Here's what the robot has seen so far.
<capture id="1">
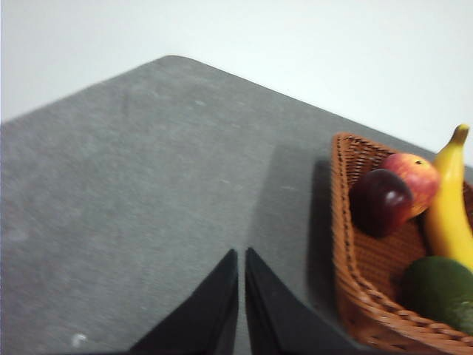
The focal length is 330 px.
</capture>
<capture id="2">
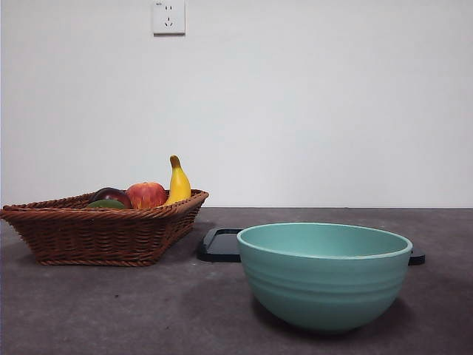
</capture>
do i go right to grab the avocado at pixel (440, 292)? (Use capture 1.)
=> Yes
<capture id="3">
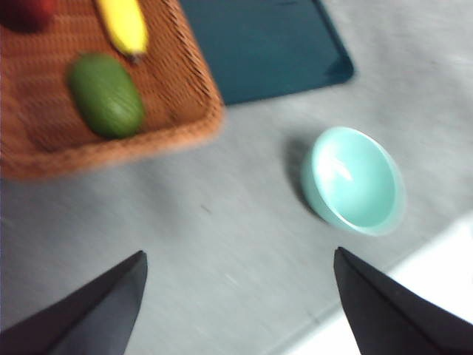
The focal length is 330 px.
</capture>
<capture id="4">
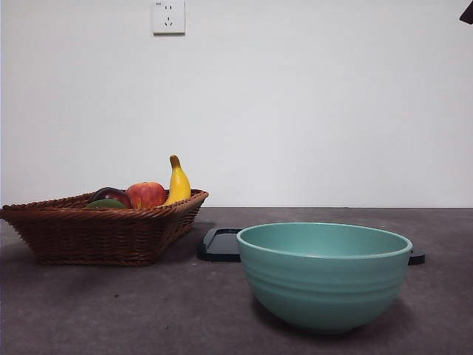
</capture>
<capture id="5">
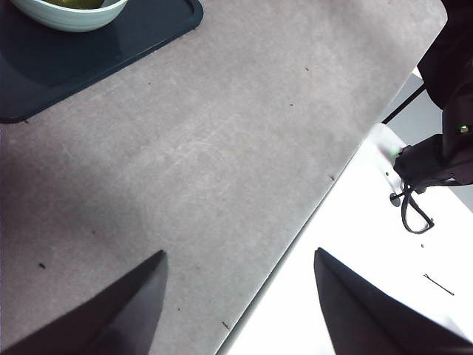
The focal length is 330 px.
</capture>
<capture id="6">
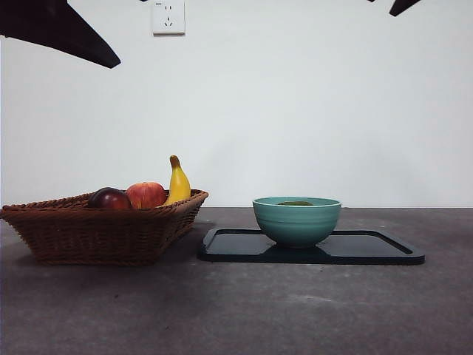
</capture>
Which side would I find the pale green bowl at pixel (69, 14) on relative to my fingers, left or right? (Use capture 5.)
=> To grasp the pale green bowl at pixel (69, 14), the jaws have to slide left.
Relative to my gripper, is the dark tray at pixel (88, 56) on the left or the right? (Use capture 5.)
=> The side of the gripper that the dark tray at pixel (88, 56) is on is the left.
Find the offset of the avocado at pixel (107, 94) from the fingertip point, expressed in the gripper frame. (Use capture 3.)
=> Measured from the fingertips in the gripper frame, the avocado at pixel (107, 94) lies 0.111 m left, 0.038 m up and 0.178 m forward.
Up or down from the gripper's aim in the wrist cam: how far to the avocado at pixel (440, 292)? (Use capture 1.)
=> In the gripper's frame, the avocado at pixel (440, 292)'s up/down displacement from the approach line is 0.093 m down.
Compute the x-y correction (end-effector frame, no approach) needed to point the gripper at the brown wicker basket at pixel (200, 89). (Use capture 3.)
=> Lining up the fingers on the brown wicker basket at pixel (200, 89) means moving them 0.042 m left and 0.038 m up.
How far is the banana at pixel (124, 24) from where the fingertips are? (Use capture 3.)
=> The gap between the jaw tips and the banana at pixel (124, 24) is about 0.294 m.
